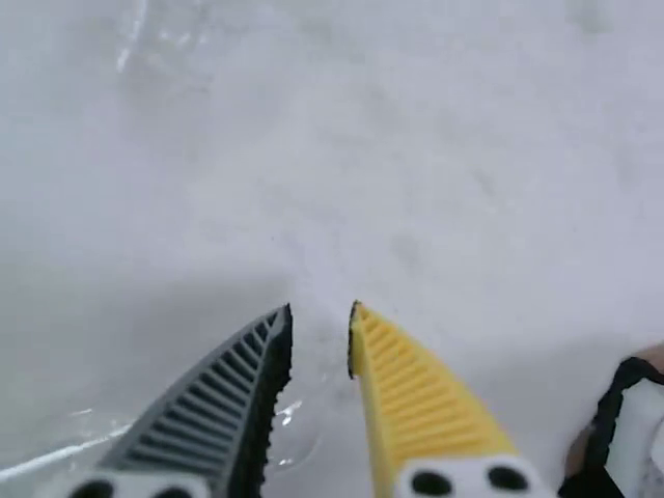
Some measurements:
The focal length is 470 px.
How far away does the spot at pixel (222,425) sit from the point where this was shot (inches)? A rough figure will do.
Looks like 3 inches.
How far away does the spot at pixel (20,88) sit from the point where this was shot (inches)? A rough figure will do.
Looks like 5 inches.
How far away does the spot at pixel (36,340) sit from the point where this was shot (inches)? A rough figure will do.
Looks like 6 inches.
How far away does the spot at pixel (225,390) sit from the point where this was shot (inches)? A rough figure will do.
Looks like 4 inches.
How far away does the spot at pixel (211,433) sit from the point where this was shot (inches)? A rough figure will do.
Looks like 3 inches.
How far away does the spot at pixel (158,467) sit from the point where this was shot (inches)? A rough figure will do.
Looks like 3 inches.
